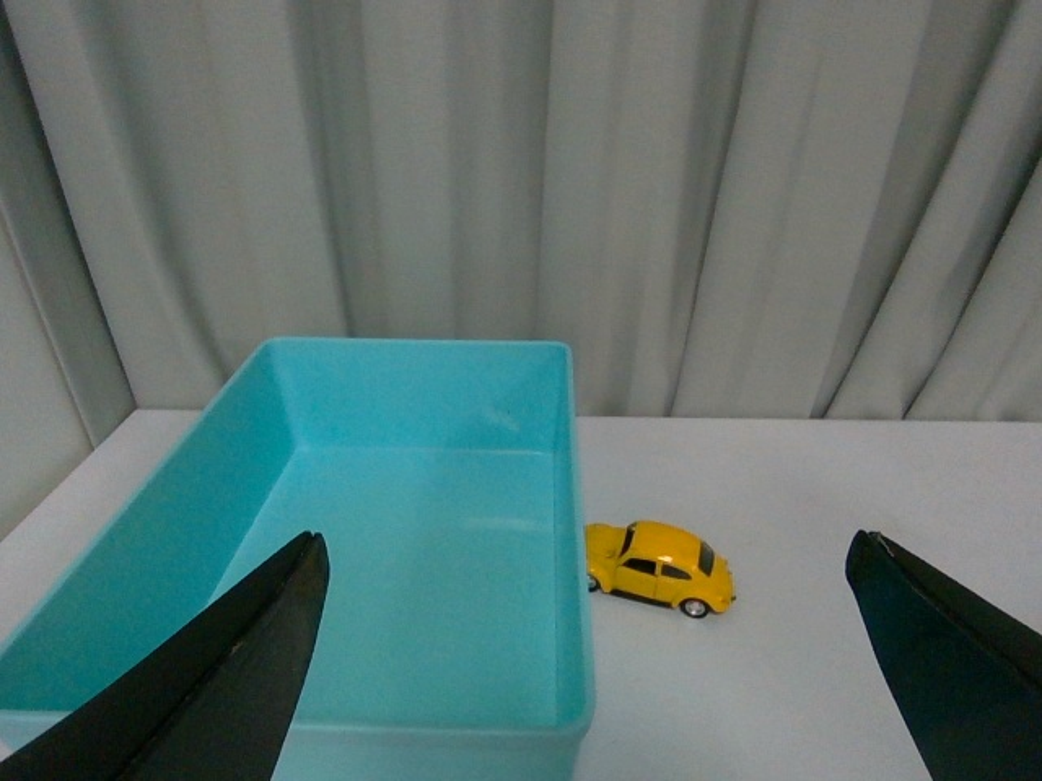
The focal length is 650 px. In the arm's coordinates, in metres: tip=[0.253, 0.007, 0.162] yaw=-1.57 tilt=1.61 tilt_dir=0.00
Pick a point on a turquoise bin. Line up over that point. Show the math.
Turquoise bin: pixel (245, 487)
Going straight down, the gripper lands: below the picture
Gap right in the picture ≈ -0.198 m
Gap up in the picture ≈ 0.301 m
Picture right, in the arm's axes = (cos(yaw), sin(yaw)) = (cos(-1.57), sin(-1.57)) = (0.001, -1.000)
Picture up, in the arm's axes = (-sin(yaw), cos(yaw)) = (1.000, 0.001)
Move = gap right × picture right + gap up × picture up = -0.198 × (0.001, -1.000) + 0.301 × (1.000, 0.001) = (0.301, 0.198) m
New position = tip + move = (0.253, 0.007) + (0.301, 0.198) = (0.554, 0.205) m
Length of the move = √(0.301² + 0.198²) = 0.360 m
Lined up already (within 0.02 m)? 0.360 ≥ 0.02, so no
